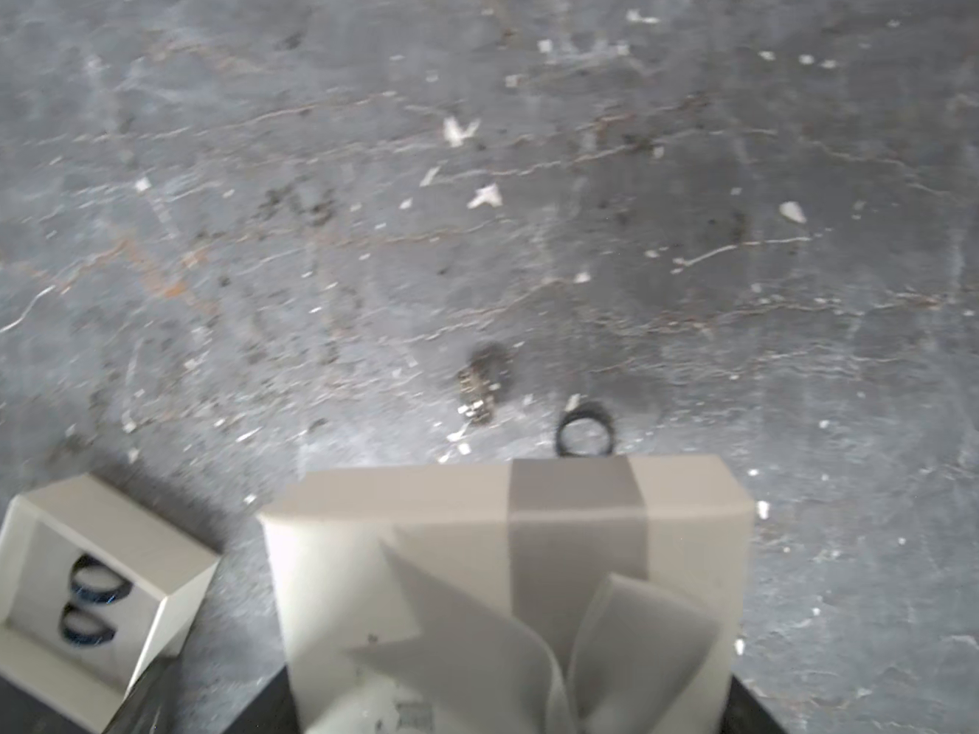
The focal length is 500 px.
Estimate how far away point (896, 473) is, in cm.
19.1
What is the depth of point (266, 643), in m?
0.228
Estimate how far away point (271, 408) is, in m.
0.210
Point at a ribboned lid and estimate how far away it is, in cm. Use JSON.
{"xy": [417, 508], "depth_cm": 7.3}
